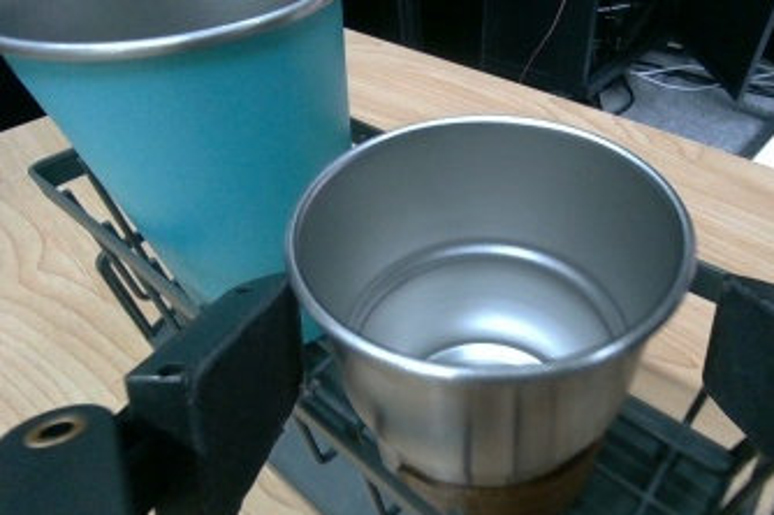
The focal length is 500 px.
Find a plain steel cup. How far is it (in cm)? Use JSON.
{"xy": [492, 260], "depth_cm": 14.9}
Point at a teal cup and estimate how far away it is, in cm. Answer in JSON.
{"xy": [188, 89], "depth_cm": 10.1}
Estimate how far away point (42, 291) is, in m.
0.271
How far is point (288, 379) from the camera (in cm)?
8.5
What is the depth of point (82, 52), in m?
0.091
